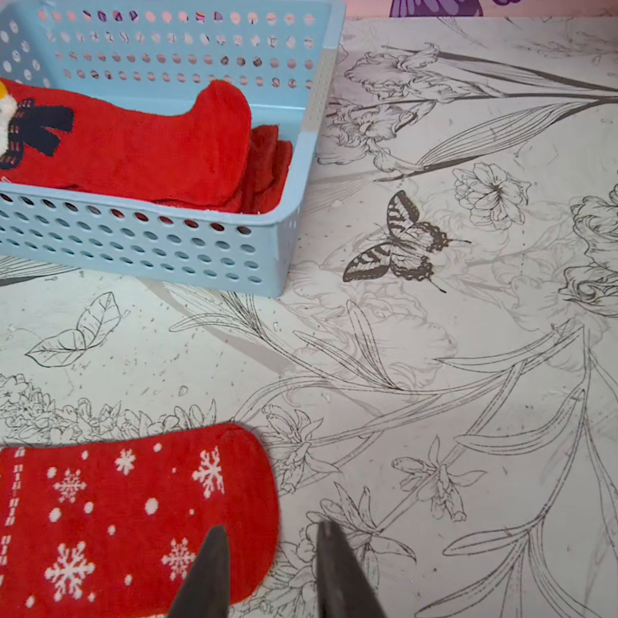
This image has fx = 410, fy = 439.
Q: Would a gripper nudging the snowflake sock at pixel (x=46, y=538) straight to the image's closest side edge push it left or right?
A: Left
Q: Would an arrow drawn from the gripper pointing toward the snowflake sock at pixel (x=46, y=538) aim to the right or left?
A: Left
